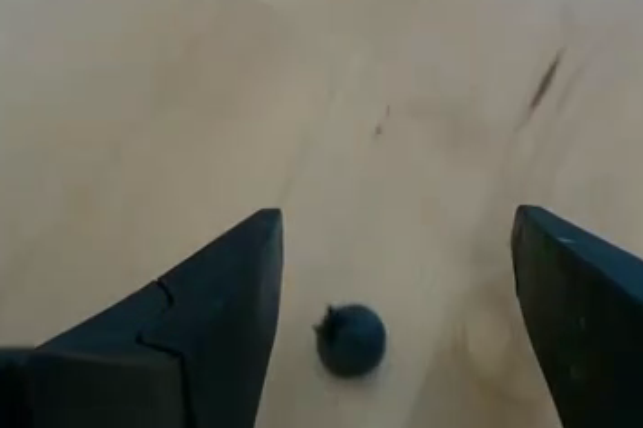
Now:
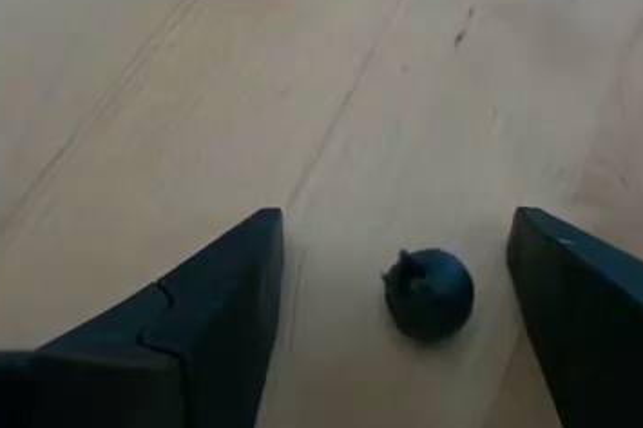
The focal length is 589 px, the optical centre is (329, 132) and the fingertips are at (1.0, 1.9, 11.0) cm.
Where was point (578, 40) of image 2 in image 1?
[473, 132]
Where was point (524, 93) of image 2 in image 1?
[429, 177]
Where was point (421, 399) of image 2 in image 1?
[344, 423]
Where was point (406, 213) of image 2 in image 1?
[335, 276]
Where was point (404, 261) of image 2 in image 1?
[331, 315]
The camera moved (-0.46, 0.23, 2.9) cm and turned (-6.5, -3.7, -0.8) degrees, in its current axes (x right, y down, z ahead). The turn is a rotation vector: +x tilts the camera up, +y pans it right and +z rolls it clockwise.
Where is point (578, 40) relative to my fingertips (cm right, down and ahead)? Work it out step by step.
Same point in image 1: (473, 132)
Lens distortion: small
With the camera's turn undone = (473, 132) rotated by (6.5, 3.7, 0.8) degrees = (516, 67)
Disparity in x = 516 - 578 = -62 px
Pixels from centre = 516 - 329 = 187 px
Depth = (focal length * move right - pixels from centre * move ahead) / disparity = (589 * (-0.46) - 187 * 2.9) / (-62) = (-270.94 - 542.3) / (-62) = -813.24 / (-62) = 13.1 cm
Right of the camera = (x - centre x) * depth / focal length = (578 - 329) * 13.1 / 589 = 5.5 cm
Down from the camera = (y - centre y) * depth / focal length = (40 - 132) * 13.1 / 589 = -2.0 cm
From the fingertips = (right, down, depth) - fingertips = (5.5, -2.0, 13.1) - (1.0, 1.9, 11.0) = (4.5, -3.9, 2.1) cm
Between the fingers? no
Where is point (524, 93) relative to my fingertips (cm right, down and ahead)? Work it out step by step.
Same point in image 1: (429, 177)
Lens distortion: small
With the camera's turn undone = (429, 177) rotated by (6.5, 3.7, 0.8) degrees = (468, 112)
Disparity in x = 468 - 524 = -56 px
Pixels from centre = 468 - 329 = 139 px
Depth = (focal length * move right - pixels from centre * move ahead) / disparity = (589 * (-0.46) - 139 * 2.9) / (-56) = (-270.94 - 403.1) / (-56) = -674.04 / (-56) = 12.0 cm
Right of the camera = (x - centre x) * depth / focal length = (524 - 329) * 12.0 / 589 = 4.0 cm
Down from the camera = (y - centre y) * depth / focal length = (93 - 132) * 12.0 / 589 = -0.8 cm
From the fingertips = (right, down, depth) - fingertips = (4.0, -0.8, 12.0) - (1.0, 1.9, 11.0) = (3.0, -2.7, 1.0) cm
Between the fingers? no
